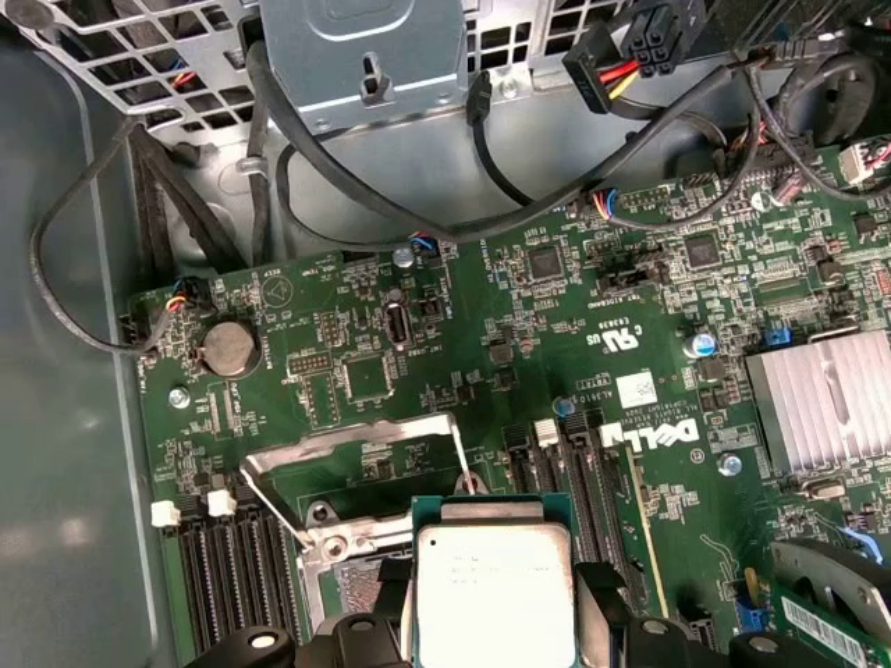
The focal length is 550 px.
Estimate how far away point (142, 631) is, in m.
0.189
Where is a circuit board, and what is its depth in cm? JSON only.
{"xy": [567, 319], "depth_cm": 20.4}
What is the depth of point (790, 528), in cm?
19.2
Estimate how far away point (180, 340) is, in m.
0.212
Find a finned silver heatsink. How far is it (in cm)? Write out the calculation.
Pixel: (824, 390)
Opposite edges: (815, 343), (842, 461)
Span in pixels = √((842 − 815)² + (461 − 343)²) = 121 px
Physical span ≈ 4.1 cm
Depth = focal length × physical span ÷ span in pixels = 550 × 4.1 ÷ 121 = 18.6 cm
